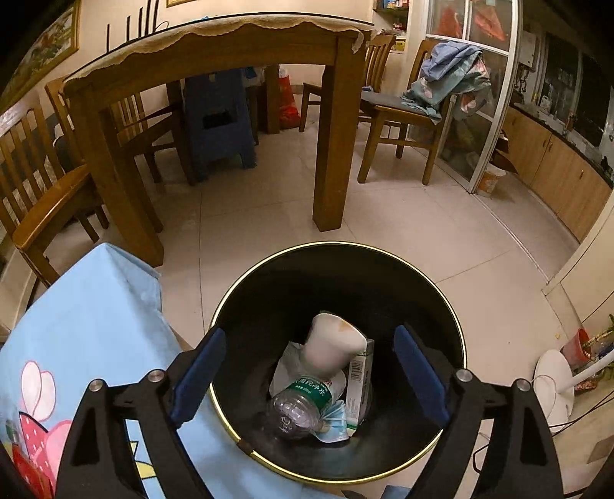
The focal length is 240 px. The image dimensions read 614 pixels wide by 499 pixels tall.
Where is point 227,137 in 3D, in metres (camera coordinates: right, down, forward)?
(-0.428, -0.673, 1.055)

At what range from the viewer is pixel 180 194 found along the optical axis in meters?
1.113

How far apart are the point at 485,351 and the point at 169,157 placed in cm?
218.2

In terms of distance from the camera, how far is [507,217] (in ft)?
3.647

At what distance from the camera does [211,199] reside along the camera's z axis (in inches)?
42.23

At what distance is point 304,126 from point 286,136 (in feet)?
0.610

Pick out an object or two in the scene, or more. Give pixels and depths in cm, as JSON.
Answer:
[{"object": "paper cup", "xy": [335, 344], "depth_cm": 28.4}]

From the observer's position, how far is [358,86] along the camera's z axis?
511mm

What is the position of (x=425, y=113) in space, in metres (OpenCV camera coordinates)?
(0.587, -0.764, 0.897)

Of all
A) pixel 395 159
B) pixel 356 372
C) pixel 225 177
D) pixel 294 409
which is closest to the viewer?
pixel 294 409

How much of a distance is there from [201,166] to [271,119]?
813 millimetres

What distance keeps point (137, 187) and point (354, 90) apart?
0.761 metres

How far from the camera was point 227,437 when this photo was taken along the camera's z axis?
0.410ft

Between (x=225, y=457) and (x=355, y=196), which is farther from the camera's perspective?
(x=355, y=196)

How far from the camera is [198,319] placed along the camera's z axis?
670mm

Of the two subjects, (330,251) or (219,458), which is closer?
(219,458)

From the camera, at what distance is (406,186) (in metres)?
1.202

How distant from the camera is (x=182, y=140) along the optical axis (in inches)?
38.46
